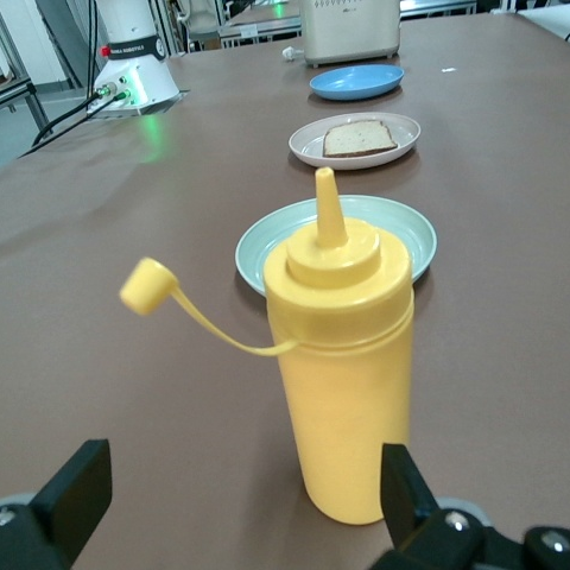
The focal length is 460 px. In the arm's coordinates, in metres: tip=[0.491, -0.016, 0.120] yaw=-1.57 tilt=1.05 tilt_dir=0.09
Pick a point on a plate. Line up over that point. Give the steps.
Plate: at (405, 222)
Going straight down, the gripper lands at: (250, 454)
Error right in the picture ~ 0.132 m
Error up in the picture ~ 0.331 m
Picture right, in the arm's axes = (cos(yaw), sin(yaw)) = (cos(-1.57), sin(-1.57)) = (0.001, -1.000)
Picture up, in the arm's axes = (-sin(yaw), cos(yaw)) = (1.000, 0.001)
Move = error right * picture right + error up * picture up = 0.132 * (0.001, -1.000) + 0.331 * (1.000, 0.001) = (0.331, -0.132) m
Target = tip + move = (0.491, -0.016) + (0.331, -0.132) = (0.822, -0.148) m
Length of the move = sqrt(0.331**2 + (-0.132)**2) = 0.356 m
Lined up already (within 0.02 m)? 0.356 >= 0.02, so no
